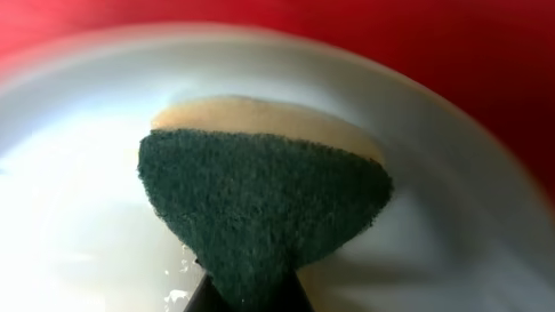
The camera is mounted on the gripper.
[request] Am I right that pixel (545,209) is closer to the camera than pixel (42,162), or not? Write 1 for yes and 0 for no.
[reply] 0
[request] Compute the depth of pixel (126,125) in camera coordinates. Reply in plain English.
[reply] About 8.7 cm.
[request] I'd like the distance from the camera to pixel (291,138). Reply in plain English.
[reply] Approximately 8.7 cm.
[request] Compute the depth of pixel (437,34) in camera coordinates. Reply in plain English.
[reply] Somewhere near 9.1 cm.
